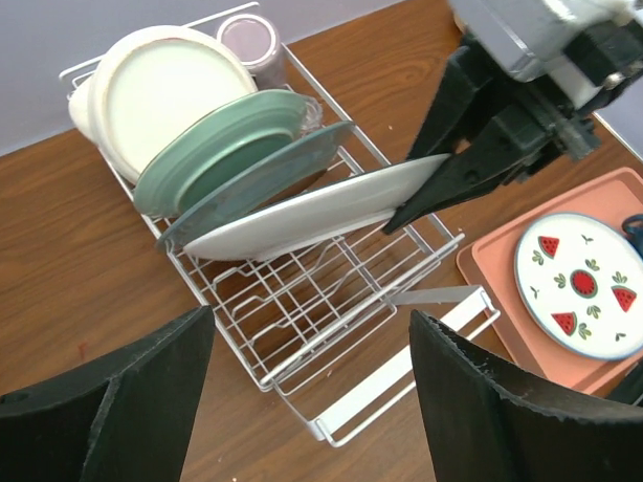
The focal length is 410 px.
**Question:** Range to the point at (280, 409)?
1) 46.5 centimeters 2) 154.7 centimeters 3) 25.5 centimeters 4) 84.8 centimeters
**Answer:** 1

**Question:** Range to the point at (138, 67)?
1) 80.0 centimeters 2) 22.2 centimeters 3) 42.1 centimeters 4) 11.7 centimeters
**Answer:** 3

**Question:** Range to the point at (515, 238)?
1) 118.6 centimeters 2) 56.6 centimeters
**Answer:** 2

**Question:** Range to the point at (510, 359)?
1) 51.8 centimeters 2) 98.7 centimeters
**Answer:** 1

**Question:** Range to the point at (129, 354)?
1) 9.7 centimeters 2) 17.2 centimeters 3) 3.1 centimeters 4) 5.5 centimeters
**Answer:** 1

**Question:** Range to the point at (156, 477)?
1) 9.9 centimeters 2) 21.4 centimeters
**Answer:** 1

